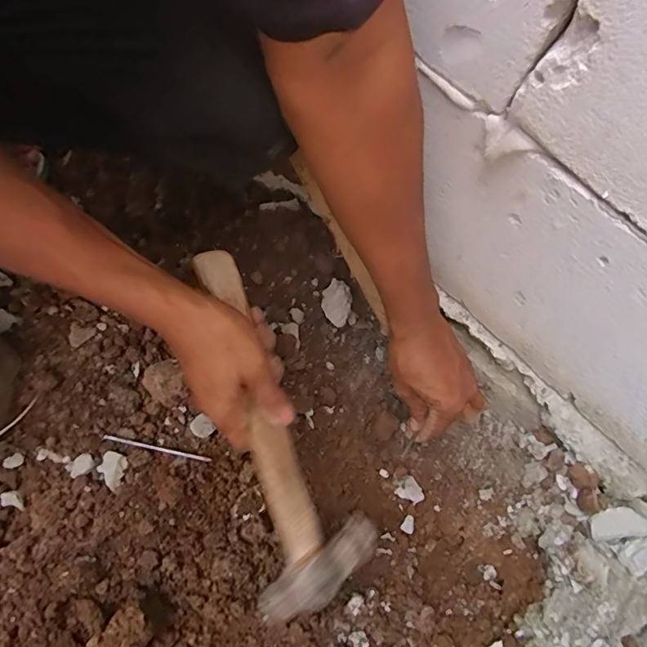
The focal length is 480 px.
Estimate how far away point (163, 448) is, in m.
0.43
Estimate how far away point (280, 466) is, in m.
0.37
